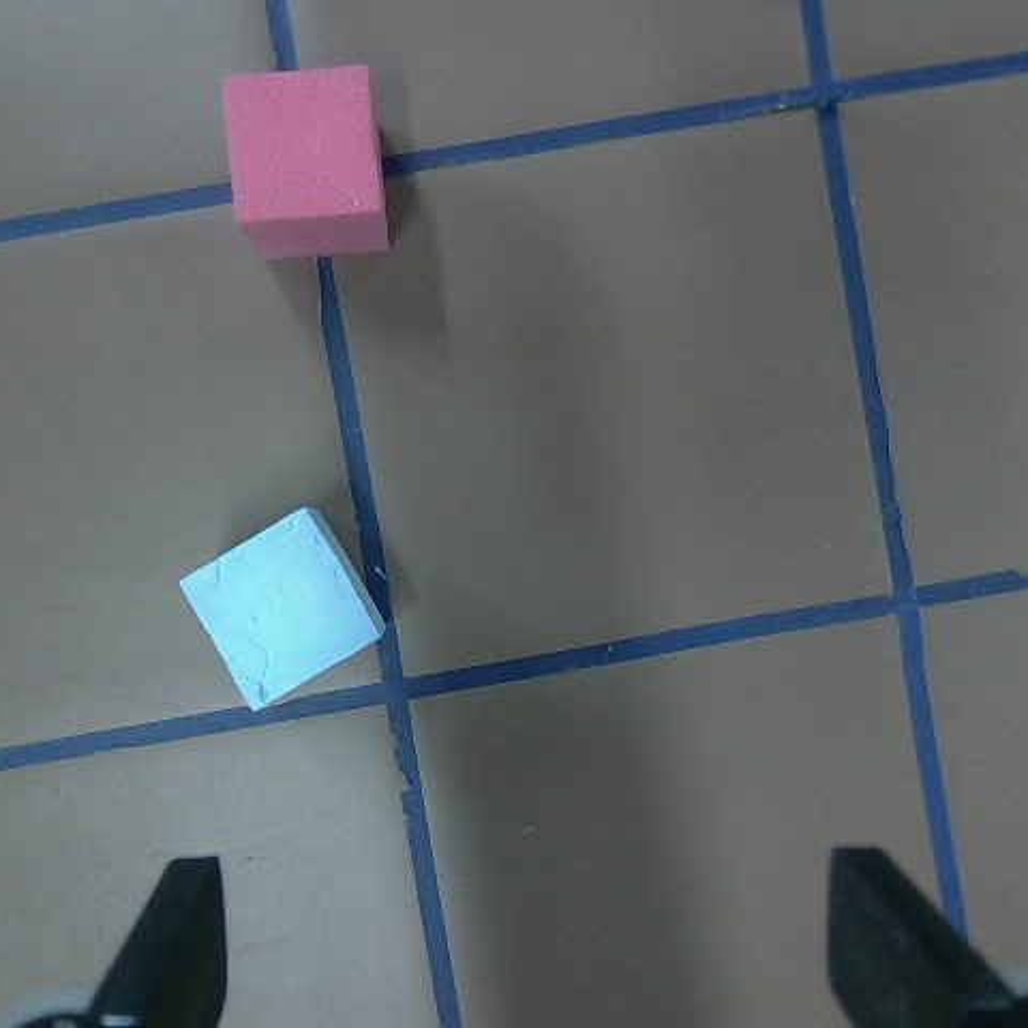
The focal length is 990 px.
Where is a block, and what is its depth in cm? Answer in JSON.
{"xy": [281, 605], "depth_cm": 39.8}
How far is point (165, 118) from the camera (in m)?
0.457
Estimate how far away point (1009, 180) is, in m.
0.462
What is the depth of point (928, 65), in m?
0.461
